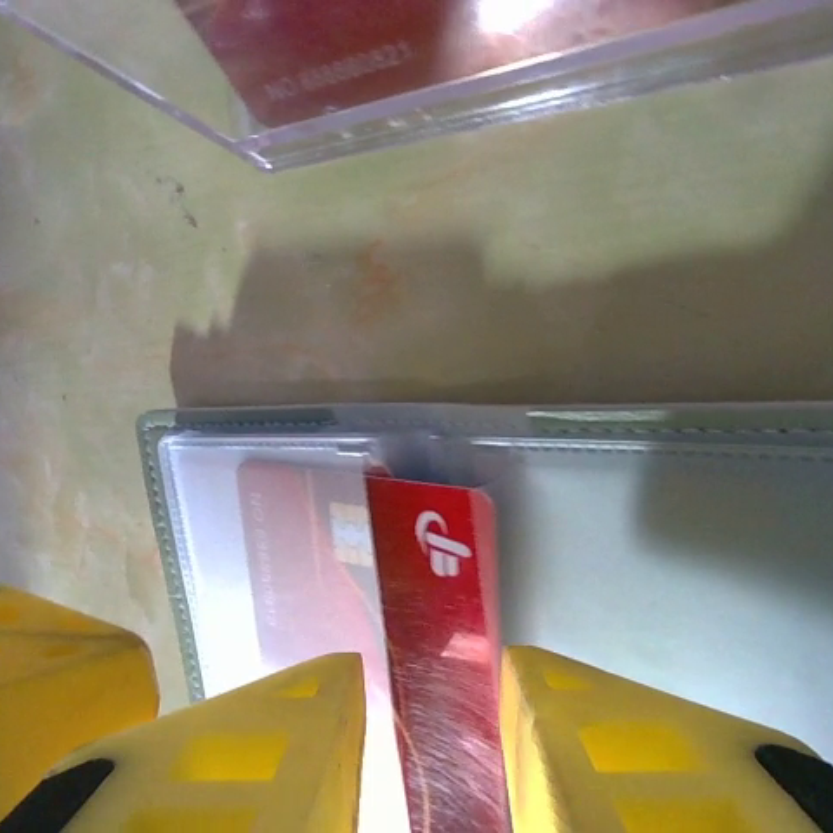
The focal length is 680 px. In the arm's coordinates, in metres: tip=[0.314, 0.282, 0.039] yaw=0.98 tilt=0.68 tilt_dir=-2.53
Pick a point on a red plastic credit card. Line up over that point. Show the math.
Red plastic credit card: at (438, 608)
Going straight down, the gripper lands at: (482, 642)
Error right in the picture ≈ -0.008 m
Error up in the picture ≈ 0.004 m
Picture right, in the arm's axes = (cos(yaw), sin(yaw)) = (cos(0.98), sin(0.98)) = (0.557, 0.830)
Picture up, in the arm's axes = (-sin(yaw), cos(yaw)) = (-0.830, 0.557)
Move = error right × picture right + error up × picture up = -0.008 × (0.557, 0.830) + 0.004 × (-0.830, 0.557) = (-0.008, -0.004) m
New position = tip + move = (0.314, 0.282) + (-0.008, -0.004) = (0.306, 0.278) m
Distance to move = √((-0.008)² + (-0.004)²) = 0.009 m
Already lined up (within 0.02 m)? 0.009 < 0.02, so yes
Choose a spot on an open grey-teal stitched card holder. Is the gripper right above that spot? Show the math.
Open grey-teal stitched card holder: at (693, 590)
Going straight down, the gripper lands at: (482, 642)
Error right in the picture ≈ 0.028 m
Error up in the picture ≈ 0.013 m
Picture right, in the arm's axes = (cos(yaw), sin(yaw)) = (cos(0.98), sin(0.98)) = (0.557, 0.830)
Picture up, in the arm's axes = (-sin(yaw), cos(yaw)) = (-0.830, 0.557)
Move = error right × picture right + error up × picture up = 0.028 × (0.557, 0.830) + 0.013 × (-0.830, 0.557) = (0.005, 0.030) m
New position = tip + move = (0.314, 0.282) + (0.005, 0.030) = (0.319, 0.312) m
Distance to move = √(0.005² + 0.030²) = 0.030 m
Lined up (within 0.02 m)? 0.030 ≥ 0.02, so no
